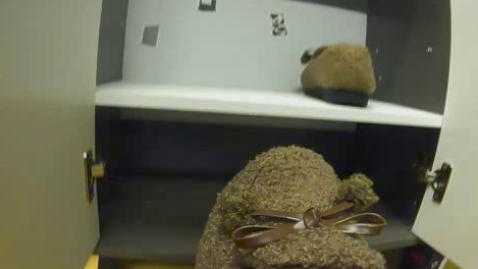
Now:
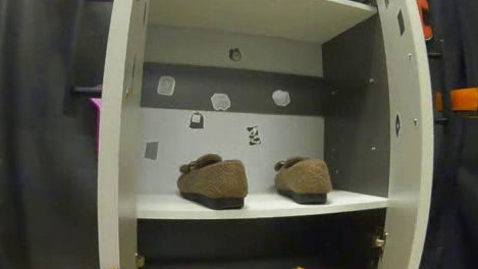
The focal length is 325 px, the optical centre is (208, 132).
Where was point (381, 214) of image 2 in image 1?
[433, 136]
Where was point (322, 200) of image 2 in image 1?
[360, 102]
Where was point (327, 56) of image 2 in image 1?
out of view
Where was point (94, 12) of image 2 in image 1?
out of view
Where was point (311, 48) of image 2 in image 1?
out of view
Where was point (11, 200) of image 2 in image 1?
out of view
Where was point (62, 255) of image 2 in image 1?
hidden
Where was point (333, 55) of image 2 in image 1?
out of view
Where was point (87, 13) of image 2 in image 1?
out of view
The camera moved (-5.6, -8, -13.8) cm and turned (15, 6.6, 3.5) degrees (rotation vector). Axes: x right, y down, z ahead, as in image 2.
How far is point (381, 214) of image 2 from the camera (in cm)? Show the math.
Match in image 1: (433, 136)
Lens distortion: too large to triangulate
Estimated depth ≈ 53.7 cm
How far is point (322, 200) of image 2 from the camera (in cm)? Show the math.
Match in image 1: (360, 102)
Lens distortion: too large to triangulate
Estimated depth ≈ 52.3 cm
